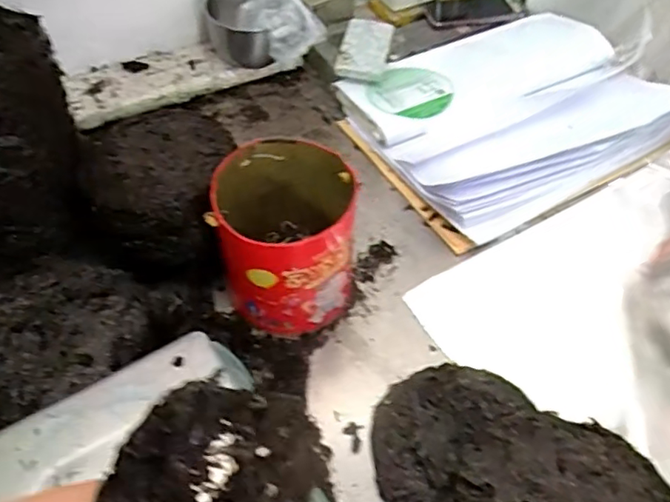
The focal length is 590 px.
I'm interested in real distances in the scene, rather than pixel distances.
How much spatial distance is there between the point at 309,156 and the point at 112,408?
0.371 meters

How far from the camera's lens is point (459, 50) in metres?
1.084

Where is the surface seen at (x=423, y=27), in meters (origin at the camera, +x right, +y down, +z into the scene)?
(0.170, -0.425, 1.125)

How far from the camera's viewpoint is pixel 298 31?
0.976 metres

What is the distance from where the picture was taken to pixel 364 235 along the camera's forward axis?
837 mm

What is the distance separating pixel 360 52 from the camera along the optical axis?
39.94 inches

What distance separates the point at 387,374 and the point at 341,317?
0.321ft

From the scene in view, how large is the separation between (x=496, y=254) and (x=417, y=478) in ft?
1.162

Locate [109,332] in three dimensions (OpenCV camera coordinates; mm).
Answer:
(-244, 88, 640)

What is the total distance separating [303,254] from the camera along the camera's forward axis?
0.620 meters

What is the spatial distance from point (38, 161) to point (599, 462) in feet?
2.233

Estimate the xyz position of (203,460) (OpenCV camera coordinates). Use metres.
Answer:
(-0.080, 0.128, 0.355)

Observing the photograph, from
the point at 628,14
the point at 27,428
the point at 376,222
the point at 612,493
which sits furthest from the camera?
the point at 628,14

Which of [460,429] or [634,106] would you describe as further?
[634,106]

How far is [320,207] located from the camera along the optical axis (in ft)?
2.648

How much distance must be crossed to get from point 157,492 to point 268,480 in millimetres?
68

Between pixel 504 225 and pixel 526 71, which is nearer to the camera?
pixel 504 225

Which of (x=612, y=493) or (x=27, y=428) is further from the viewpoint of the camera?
(x=612, y=493)

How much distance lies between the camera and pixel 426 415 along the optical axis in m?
0.665

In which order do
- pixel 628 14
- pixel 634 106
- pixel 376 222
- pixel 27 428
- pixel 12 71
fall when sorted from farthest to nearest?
1. pixel 628 14
2. pixel 634 106
3. pixel 376 222
4. pixel 12 71
5. pixel 27 428

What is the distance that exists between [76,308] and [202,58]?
1.800 feet

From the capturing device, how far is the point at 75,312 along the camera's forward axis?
651 millimetres

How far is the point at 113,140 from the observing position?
77.9 centimetres
